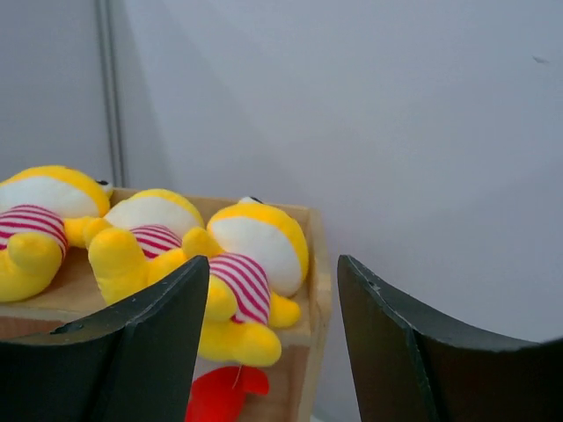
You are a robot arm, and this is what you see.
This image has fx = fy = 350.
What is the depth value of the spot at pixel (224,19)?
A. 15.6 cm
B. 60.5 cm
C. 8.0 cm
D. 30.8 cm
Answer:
B
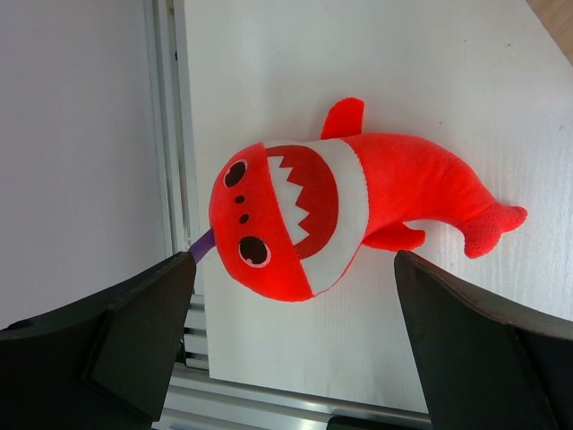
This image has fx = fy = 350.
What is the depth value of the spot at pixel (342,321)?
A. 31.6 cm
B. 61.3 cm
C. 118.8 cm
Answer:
A
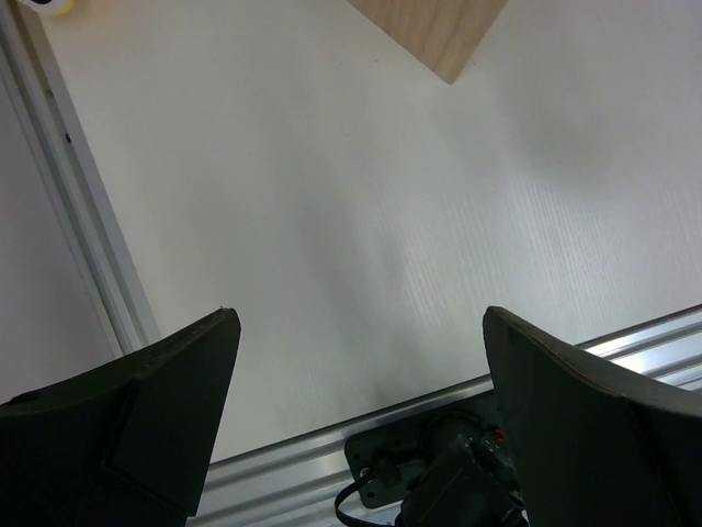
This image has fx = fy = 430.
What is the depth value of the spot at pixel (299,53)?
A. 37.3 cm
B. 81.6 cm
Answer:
A
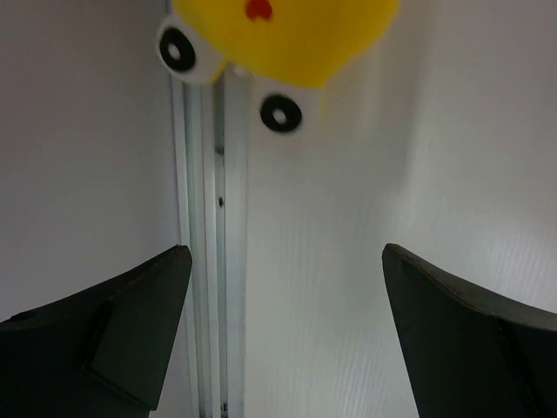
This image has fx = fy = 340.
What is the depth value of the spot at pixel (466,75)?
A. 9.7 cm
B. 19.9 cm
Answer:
B
